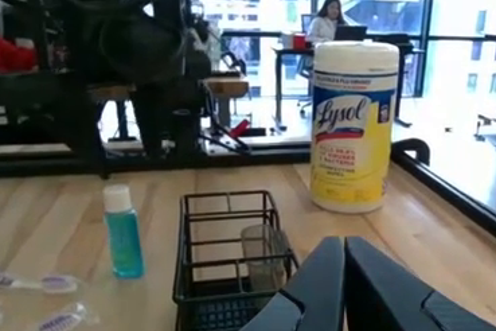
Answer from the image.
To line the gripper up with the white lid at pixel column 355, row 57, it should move 0.042 m to the right and 0.015 m up.
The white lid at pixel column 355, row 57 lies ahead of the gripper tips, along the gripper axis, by 0.427 m.
